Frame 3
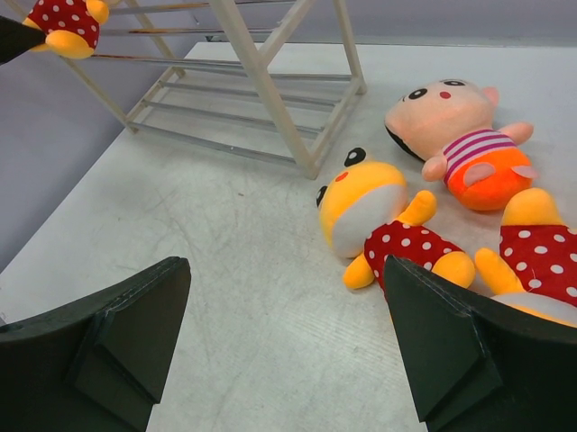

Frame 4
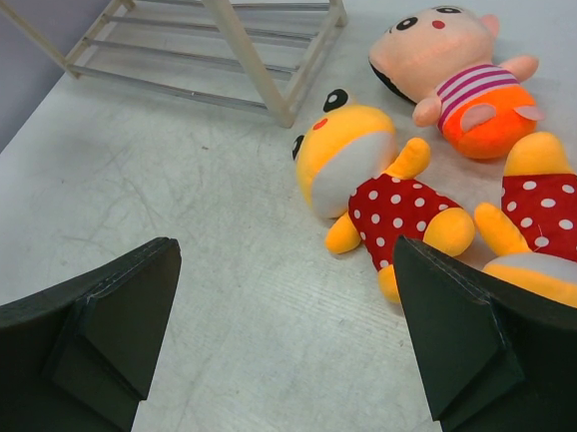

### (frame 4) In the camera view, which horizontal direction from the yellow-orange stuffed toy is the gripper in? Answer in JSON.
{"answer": "left"}

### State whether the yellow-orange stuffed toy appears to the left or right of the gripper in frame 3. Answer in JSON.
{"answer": "right"}

